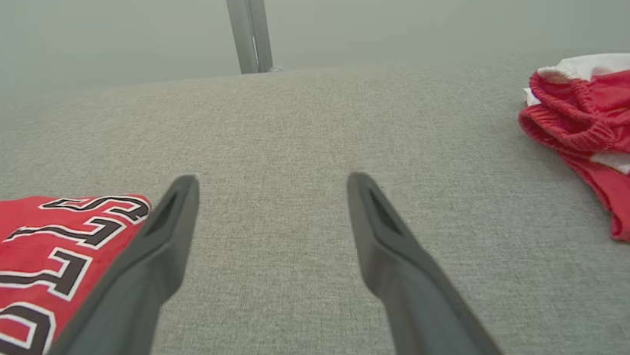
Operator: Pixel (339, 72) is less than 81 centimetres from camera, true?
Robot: yes
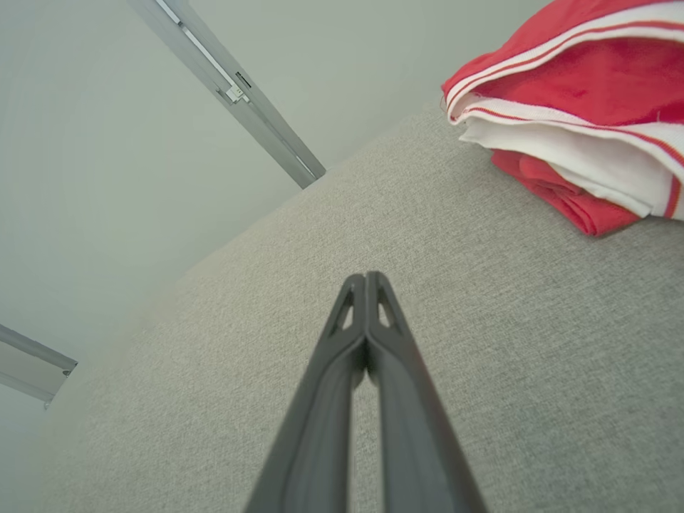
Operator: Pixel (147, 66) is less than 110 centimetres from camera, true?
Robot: yes
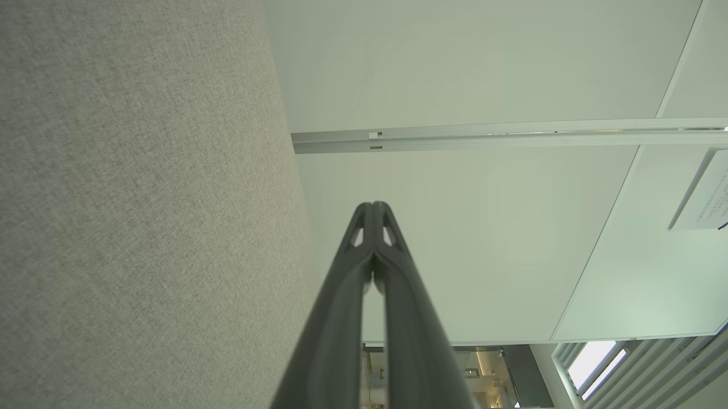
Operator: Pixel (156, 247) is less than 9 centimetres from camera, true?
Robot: no
